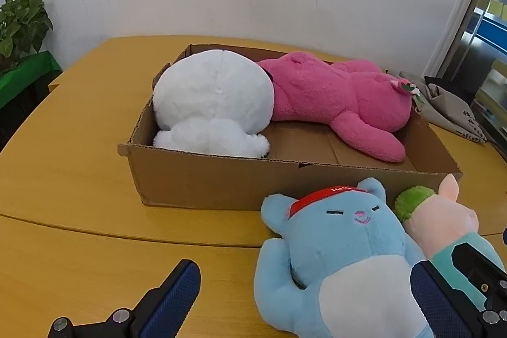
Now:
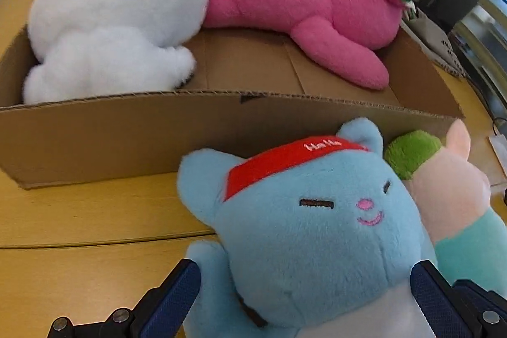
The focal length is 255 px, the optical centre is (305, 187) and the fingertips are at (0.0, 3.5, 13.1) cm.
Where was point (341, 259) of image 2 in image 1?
[345, 237]
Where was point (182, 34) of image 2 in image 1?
[260, 126]
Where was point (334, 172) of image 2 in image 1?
[344, 199]
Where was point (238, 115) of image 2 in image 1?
[297, 176]
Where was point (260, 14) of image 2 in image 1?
[308, 112]
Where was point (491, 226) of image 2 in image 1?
[473, 243]
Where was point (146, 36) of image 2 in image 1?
[241, 127]
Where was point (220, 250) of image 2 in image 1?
[285, 242]
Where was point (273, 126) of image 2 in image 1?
[318, 183]
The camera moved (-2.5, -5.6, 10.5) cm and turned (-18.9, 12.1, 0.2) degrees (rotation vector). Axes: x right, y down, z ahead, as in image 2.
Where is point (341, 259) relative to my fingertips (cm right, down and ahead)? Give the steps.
In image 1: (345, 237)
Lens distortion: small
Corrected for the turn = (345, 237) rotated by (18.9, -12.1, -0.2) degrees = (290, 152)
Disparity in y = 152 - 259 = -107 px
Pixels from centre = 152 - 187 = -35 px
Depth = (focal length * move down - pixels from centre * move ahead) / disparity = (255 * (-5.6) - (-35) * 10.5) / (-107) = (-1428 - (-367.5)) / (-107) = -1060.5 / (-107) = 9.9 cm
Right of the camera = (x - centre x) * depth / focal length = (341 - 305) * 9.9 / 255 = 1.4 cm
Down from the camera = (y - centre y) * depth / focal length = (259 - 187) * 9.9 / 255 = 2.8 cm
Offset = (right, down, depth) - fingertips = (1.4, 2.8, 9.9) - (0.0, 3.5, 13.1) = (1.4, -0.7, -3.2) cm
Would the fingertips close on that exact spot? maybe
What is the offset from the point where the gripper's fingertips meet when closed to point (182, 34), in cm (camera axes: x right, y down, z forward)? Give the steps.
In image 1: (260, 126)
Lens distortion: too large to triangulate
Depth ~ 15.4 cm
Right of the camera ~ -9.5 cm
Down from the camera ~ -11.8 cm
Offset = (right, down, depth) - fingertips = (-9.5, -11.8, 15.4) - (0.0, 3.5, 13.1) = (-9.5, -15.3, 2.3) cm
Would the fingertips close on that exact spot? no
